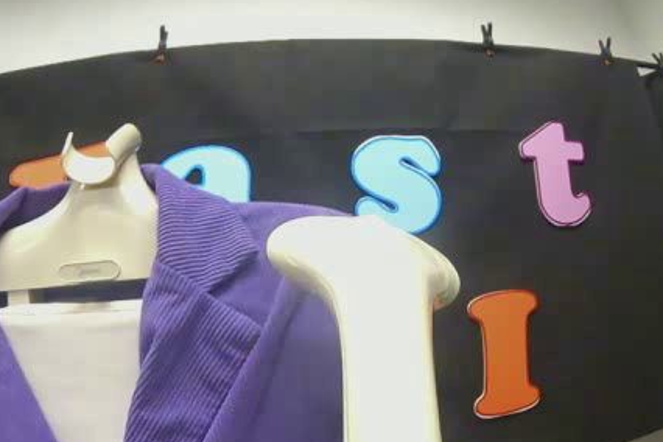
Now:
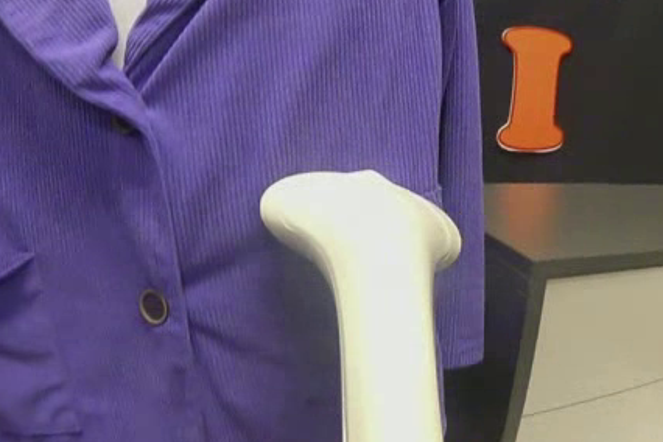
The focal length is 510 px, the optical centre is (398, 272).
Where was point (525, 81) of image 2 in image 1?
[495, 349]
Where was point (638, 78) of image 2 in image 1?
[606, 309]
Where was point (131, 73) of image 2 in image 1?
out of view
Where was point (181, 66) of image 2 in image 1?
out of view
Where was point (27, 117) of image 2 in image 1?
out of view
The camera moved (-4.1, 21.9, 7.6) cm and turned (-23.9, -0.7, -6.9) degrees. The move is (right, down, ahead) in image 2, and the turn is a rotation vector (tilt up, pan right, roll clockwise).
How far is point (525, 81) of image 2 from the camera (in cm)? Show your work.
Match in image 1: (495, 349)
Lens distortion: too large to triangulate
Estimated depth ≈ 101.3 cm
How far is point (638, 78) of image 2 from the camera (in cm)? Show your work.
Match in image 1: (606, 309)
Lens distortion: too large to triangulate
Estimated depth ≈ 106.4 cm
